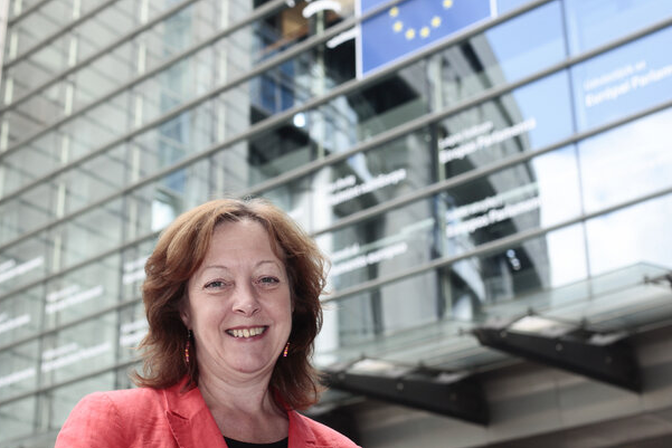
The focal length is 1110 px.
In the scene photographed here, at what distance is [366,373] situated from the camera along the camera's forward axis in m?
12.6

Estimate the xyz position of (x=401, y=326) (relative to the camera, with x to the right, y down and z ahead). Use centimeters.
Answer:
(83, 129, 1385)

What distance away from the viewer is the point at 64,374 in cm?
1873

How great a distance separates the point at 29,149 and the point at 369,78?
8610mm

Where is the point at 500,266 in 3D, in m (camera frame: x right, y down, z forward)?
(1.95, 0.50, 13.10)

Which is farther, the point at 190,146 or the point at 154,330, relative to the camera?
the point at 190,146

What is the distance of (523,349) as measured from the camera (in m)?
11.2

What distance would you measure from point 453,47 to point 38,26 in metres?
10.7

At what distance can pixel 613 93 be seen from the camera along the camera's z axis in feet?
42.5

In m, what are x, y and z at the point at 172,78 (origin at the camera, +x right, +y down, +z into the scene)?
(-2.83, -2.52, 19.27)

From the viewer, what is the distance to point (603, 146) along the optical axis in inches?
500

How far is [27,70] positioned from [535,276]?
13145 millimetres

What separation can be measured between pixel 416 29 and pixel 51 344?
8.58m

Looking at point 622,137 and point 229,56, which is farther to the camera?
point 229,56

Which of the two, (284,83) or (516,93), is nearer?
(516,93)

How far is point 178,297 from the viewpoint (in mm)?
2240

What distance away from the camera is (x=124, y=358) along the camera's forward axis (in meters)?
17.8

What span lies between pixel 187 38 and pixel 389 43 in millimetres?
4955

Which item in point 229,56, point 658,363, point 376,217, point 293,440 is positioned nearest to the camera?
point 293,440

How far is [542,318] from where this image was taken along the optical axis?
37.4 ft

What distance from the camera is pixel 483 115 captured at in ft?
46.3

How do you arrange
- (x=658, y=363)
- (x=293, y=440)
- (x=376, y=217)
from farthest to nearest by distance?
(x=376, y=217)
(x=658, y=363)
(x=293, y=440)

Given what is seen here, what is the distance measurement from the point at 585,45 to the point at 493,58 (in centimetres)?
134
